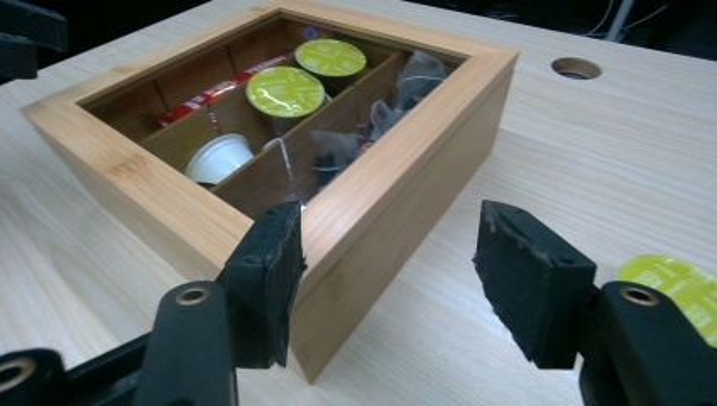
(1) Can you tell how far point (396, 202) is from the camera?
a) 0.179 m
b) 0.120 m
c) 0.266 m
d) 0.396 m
Solution: a
(2) Please tell me whether the white capsule located at (218, 158) or point (428, 134) is farther from the camera.
a) the white capsule located at (218, 158)
b) point (428, 134)
Solution: a
(3) Which is nearest the camera out of point (323, 329) and point (481, 290)?
a) point (481, 290)
b) point (323, 329)
Solution: b
(4) What distance is there between the white capsule located at (218, 158) and point (251, 279)?
a) 0.357 m
b) 1.318 m
c) 0.686 m
d) 0.186 m
Solution: d
(5) Is distance camera to point (269, 334) smaller than 0.1 m?
a) No
b) Yes
Solution: b
(6) I wonder if point (251, 279) is further away from the camera than point (225, 249).
a) Yes
b) No
Solution: b
